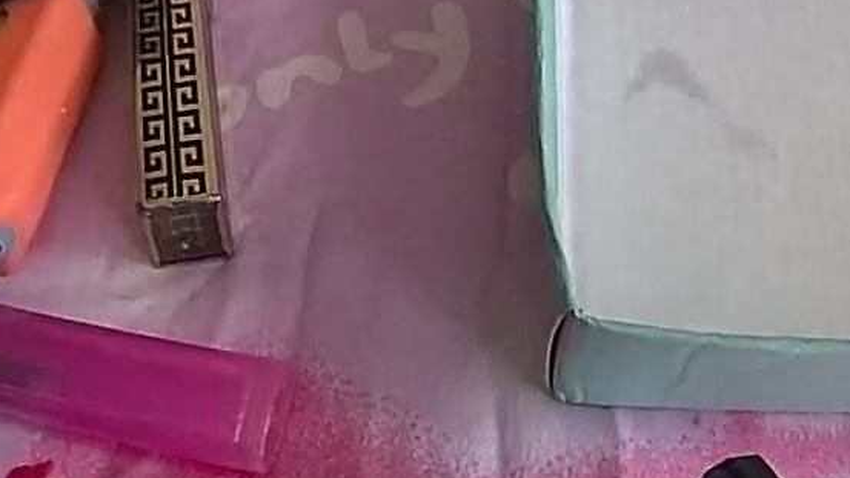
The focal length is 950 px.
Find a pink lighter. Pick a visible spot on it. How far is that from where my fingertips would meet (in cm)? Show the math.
Where the fingertips would meet: pixel (295, 443), depth ≈ 12.9 cm
Pink lighter: pixel (163, 397), depth ≈ 14.9 cm
Ahead = object depth - fingertip depth = 14.9 - 12.9 = 2.0 cm
Right of the fingertips ≈ -2.1 cm
Down from the fingertips ≈ -0.2 cm
Total distance = √(ahead² + right² + down²) = √(2.0² + (-2.1)² + (-0.2)²) = 2.9 cm
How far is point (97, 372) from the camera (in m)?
0.154
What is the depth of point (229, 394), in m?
0.148
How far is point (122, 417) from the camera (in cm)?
15.0
